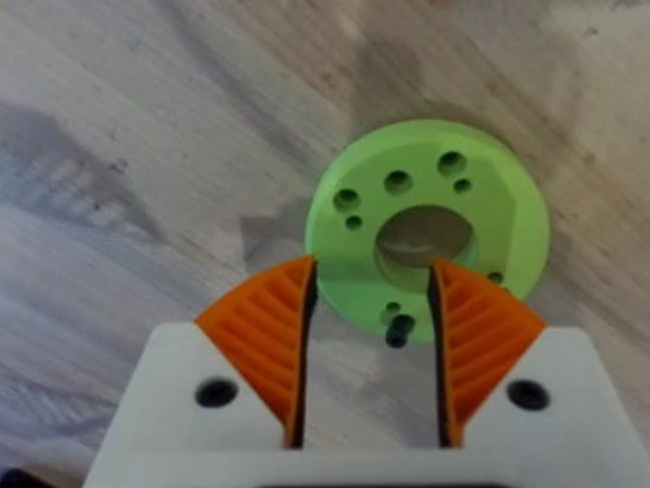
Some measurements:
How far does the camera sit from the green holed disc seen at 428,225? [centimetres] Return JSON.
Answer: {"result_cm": 21}
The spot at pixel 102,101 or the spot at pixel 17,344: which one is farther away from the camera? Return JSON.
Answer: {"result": "spot at pixel 17,344"}
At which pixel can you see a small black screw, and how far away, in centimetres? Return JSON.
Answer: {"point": [398, 334], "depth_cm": 21}
